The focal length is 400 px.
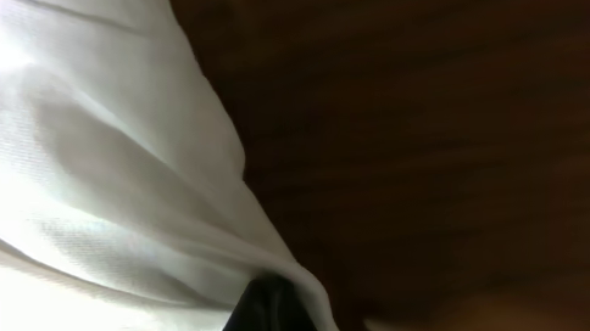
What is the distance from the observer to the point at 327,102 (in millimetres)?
90

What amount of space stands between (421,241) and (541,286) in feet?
0.094

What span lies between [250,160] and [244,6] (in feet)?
0.114

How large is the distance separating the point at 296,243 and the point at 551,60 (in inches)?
2.65

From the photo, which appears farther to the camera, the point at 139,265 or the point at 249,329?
the point at 139,265

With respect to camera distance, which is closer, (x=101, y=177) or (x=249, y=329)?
(x=249, y=329)

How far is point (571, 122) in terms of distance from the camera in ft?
0.280

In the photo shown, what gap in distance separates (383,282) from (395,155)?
3.1 cm

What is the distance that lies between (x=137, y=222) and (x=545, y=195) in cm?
9.3

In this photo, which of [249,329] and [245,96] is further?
[245,96]

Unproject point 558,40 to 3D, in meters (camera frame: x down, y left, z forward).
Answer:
(-0.025, -0.053, 0.082)

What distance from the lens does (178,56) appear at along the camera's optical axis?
8.9 cm

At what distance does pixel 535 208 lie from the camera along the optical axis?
0.294 feet

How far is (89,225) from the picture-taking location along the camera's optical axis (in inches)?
3.70

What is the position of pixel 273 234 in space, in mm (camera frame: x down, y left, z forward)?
(17, 5, 96)

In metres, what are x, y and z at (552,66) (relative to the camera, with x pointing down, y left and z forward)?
(-0.020, -0.053, 0.084)

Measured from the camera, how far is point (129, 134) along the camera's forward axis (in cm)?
9.1

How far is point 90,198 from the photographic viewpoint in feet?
0.302

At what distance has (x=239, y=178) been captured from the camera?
9.4 centimetres

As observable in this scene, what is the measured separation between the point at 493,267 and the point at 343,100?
0.052 m

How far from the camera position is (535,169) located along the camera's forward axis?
88 mm
